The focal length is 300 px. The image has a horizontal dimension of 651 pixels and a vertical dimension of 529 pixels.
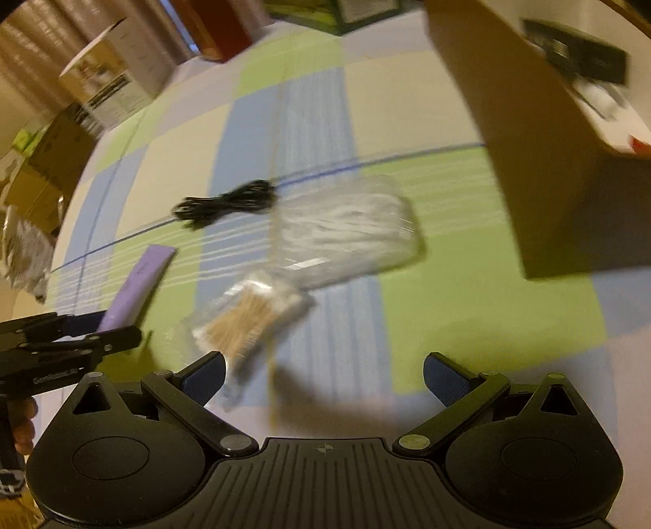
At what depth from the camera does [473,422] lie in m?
0.066

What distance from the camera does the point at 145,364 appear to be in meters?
0.221

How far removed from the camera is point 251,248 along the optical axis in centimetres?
23.1

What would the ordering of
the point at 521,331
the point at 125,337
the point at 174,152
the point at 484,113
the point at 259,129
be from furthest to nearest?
the point at 174,152, the point at 259,129, the point at 125,337, the point at 484,113, the point at 521,331

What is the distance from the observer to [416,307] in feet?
0.583

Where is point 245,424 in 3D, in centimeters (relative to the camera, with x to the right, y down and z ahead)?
(-5.2, 9.3, 17.8)

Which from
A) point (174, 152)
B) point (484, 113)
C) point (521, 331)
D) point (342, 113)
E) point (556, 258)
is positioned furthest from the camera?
point (174, 152)

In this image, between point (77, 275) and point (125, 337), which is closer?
point (125, 337)

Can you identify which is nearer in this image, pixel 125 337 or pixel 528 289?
pixel 528 289

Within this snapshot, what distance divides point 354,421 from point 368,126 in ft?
0.768

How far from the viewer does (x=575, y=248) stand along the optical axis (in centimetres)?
11.6

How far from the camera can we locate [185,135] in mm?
330

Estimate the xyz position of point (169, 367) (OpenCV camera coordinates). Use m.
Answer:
(-0.123, 0.068, 0.212)

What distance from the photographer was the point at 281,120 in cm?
28.0

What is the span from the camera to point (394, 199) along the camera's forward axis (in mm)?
184

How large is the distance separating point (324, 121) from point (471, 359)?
0.782 feet

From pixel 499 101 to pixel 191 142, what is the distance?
12.99 inches

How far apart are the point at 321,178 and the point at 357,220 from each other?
71mm

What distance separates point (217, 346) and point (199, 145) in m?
0.248

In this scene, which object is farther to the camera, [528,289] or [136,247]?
[136,247]

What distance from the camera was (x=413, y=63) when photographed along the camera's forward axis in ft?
0.871

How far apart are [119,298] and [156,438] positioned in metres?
0.228

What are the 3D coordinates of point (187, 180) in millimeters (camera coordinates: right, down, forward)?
(-147, -108, 290)
